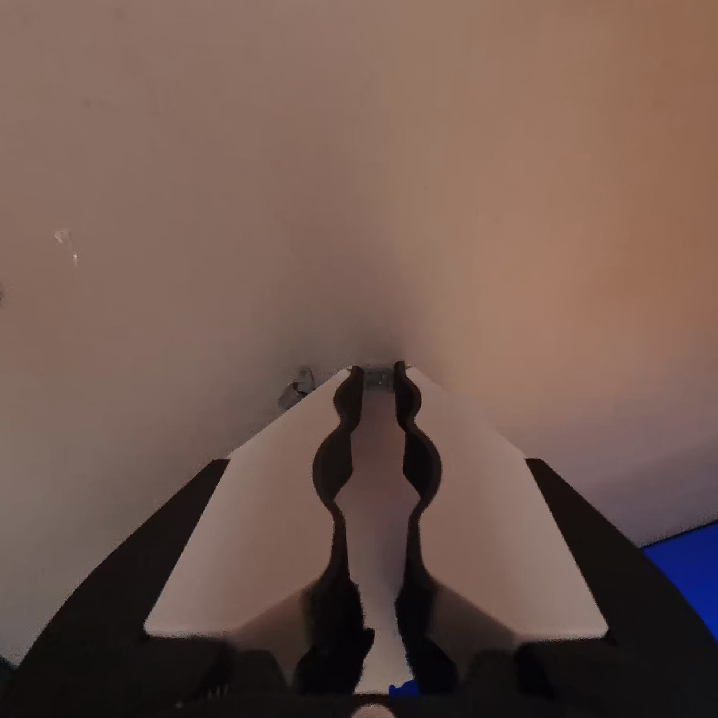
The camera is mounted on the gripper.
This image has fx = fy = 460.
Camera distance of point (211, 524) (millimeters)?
Point (211, 524) sits about 78 mm away.
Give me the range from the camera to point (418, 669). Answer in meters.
It's about 0.207 m away.
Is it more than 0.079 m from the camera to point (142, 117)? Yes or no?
Yes.
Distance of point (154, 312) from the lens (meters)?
Around 0.147 m.
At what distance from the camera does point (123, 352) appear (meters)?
I'd say 0.152 m.
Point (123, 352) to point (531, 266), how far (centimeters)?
They're about 13.0 cm apart.
